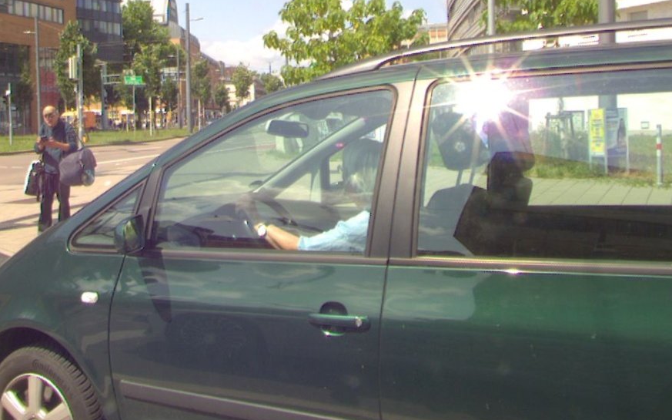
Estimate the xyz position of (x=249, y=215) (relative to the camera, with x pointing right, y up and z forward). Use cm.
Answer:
(-33, -2, 280)

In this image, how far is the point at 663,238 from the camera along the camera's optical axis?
3.48m

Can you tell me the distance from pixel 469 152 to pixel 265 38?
2406 cm

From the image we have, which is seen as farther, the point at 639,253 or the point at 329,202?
the point at 329,202

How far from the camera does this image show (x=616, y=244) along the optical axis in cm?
369

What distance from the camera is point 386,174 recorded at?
2.66m

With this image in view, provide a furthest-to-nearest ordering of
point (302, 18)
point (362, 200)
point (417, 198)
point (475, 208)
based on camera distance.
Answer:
point (302, 18) > point (362, 200) > point (475, 208) > point (417, 198)

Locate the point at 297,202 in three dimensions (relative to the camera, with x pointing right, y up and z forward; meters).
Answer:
(-0.22, 0.04, 4.12)

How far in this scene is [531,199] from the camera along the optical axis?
7.01 ft

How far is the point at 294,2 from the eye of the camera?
25.9m

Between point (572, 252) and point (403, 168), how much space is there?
1.62 meters

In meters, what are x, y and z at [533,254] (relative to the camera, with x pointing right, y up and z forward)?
(0.90, -0.19, 3.73)

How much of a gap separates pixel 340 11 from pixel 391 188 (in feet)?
76.1

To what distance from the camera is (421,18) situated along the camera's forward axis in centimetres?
3530

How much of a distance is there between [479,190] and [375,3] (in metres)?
23.8

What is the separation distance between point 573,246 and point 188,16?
55434 millimetres

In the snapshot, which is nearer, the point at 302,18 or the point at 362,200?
the point at 362,200

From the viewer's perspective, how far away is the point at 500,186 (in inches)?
121

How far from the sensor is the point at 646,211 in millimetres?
3572

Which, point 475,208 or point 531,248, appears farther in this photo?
point 531,248

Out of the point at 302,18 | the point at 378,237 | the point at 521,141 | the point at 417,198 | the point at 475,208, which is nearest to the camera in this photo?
the point at 417,198

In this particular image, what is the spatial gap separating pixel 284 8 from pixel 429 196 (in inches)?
963

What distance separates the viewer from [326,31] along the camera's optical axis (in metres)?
25.6
